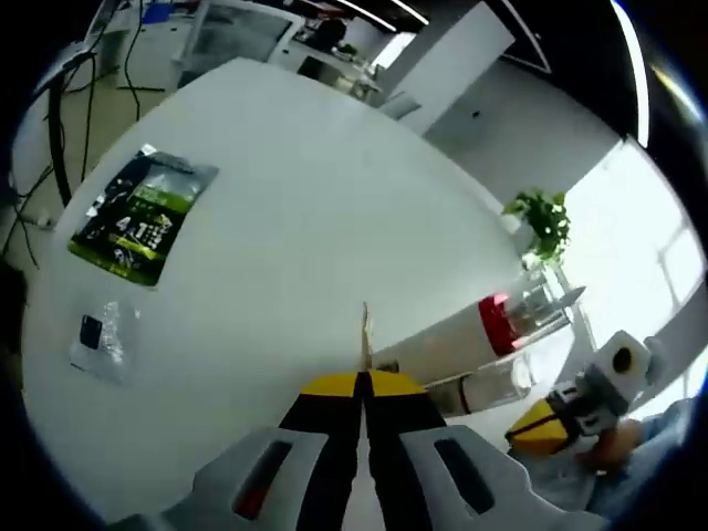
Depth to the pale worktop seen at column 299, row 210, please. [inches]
10.2 inches
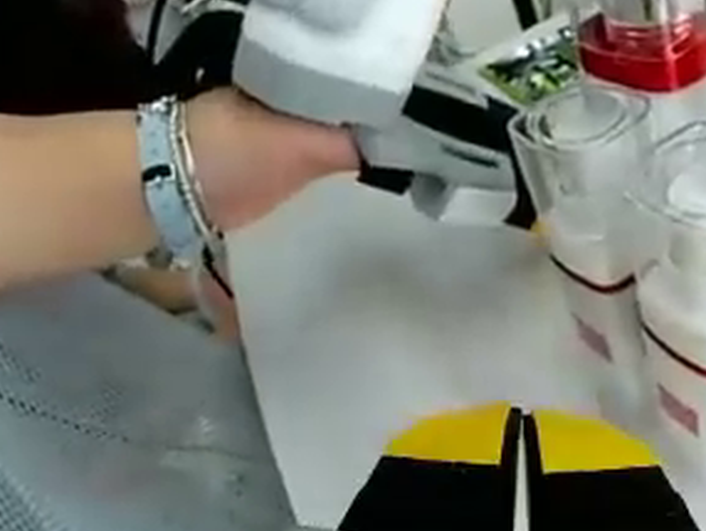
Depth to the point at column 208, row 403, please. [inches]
10.7 inches
